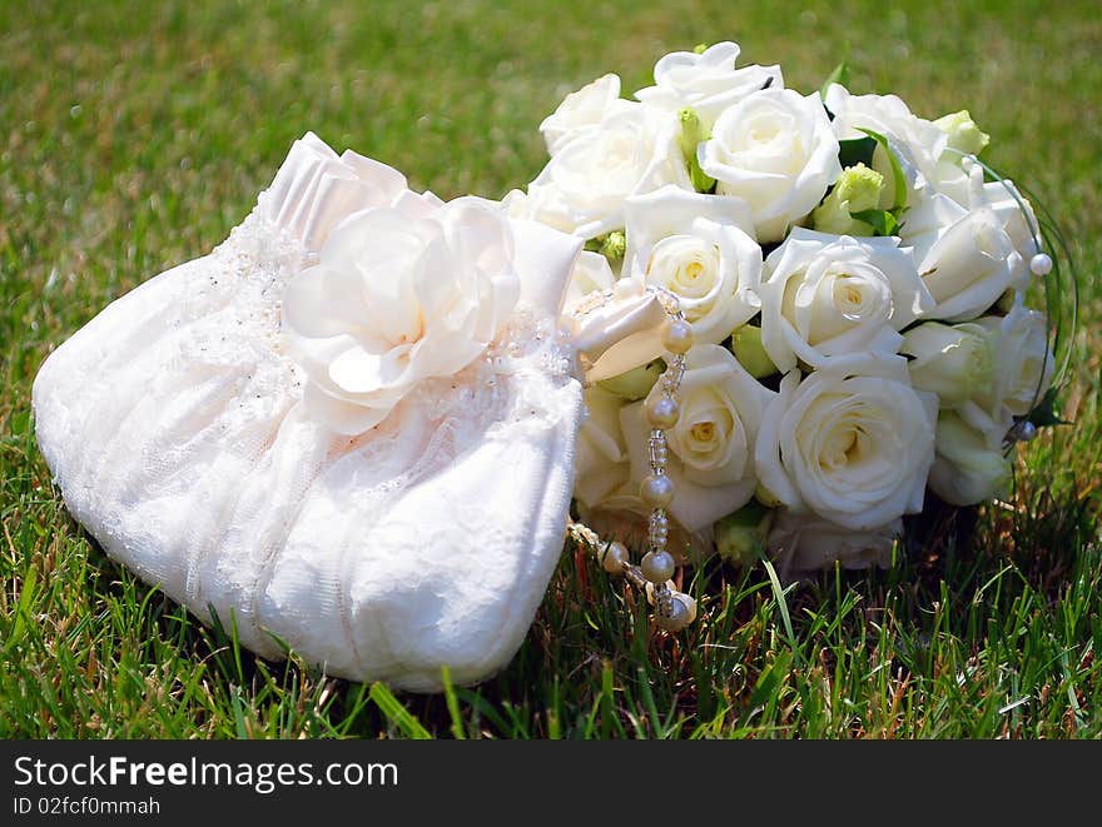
**will need to grip the white satin purse at pixel (339, 424), how wide is it
In centimeters, please. Number only.**
21.8

**Before I do anything, I need to know how wide the bridal bouquet at pixel (800, 305) is. In centimeters, please. Number only.**
21.6

**How long would the fabric rose on purse at pixel (398, 303) be if I held it up to a ruler? In centimeters, please. Number only.**
9.3

